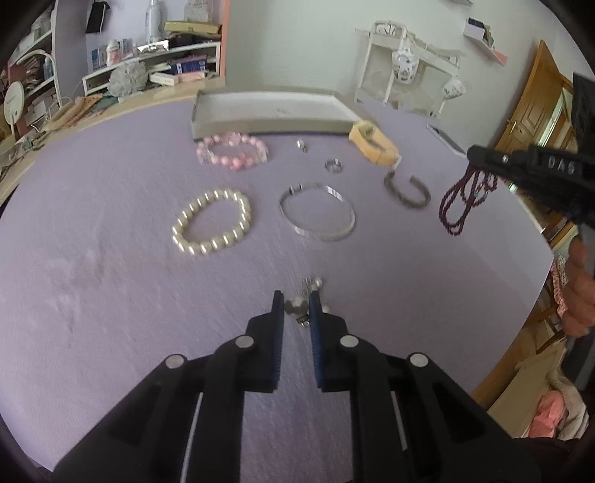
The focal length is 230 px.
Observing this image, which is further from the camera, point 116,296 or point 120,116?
point 120,116

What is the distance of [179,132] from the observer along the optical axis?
27.7 cm

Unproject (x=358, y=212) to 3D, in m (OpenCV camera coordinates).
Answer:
(0.063, -0.031, 0.225)

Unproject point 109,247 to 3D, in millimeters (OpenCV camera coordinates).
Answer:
(-166, 4, 153)

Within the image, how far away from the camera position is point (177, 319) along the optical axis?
13.4cm

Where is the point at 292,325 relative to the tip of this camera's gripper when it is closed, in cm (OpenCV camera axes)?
(-0.2, 2.1, 1.7)

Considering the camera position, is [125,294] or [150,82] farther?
[150,82]

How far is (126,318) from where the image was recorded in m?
0.124

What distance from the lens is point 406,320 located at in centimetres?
16.0

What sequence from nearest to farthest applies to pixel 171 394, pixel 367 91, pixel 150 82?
1. pixel 171 394
2. pixel 150 82
3. pixel 367 91

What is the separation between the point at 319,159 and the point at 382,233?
0.125 metres

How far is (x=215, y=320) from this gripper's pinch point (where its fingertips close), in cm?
5.7

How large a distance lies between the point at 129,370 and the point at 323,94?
0.557m

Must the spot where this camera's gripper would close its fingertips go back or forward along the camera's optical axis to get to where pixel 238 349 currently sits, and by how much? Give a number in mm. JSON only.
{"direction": "back", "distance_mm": 64}

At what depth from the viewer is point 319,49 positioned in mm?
711

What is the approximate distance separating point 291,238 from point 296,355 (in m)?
0.094

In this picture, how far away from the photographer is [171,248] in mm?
166

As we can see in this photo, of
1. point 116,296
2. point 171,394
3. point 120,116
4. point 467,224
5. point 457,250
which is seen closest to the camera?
point 171,394

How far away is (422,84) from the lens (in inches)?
33.26

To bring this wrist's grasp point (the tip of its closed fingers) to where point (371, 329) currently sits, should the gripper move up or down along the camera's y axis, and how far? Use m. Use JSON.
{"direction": "down", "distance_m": 0.029}

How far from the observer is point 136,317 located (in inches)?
4.98

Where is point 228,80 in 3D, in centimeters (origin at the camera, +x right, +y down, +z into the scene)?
(-28.1, -66.9, 73.7)

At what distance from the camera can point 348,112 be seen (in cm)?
40.0

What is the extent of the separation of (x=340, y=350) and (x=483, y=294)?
22.9 centimetres

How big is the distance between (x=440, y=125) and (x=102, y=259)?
0.884 meters

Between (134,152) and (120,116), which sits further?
(120,116)

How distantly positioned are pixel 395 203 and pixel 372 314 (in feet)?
0.473
